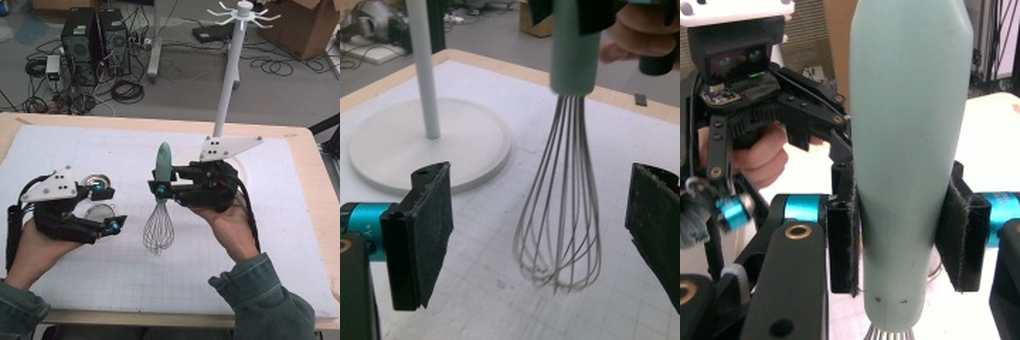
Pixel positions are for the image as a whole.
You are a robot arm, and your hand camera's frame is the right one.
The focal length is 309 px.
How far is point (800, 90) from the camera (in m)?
0.222
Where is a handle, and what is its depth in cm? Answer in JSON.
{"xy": [910, 142], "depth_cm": 7.2}
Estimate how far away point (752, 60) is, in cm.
19.3
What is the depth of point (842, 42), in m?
1.770
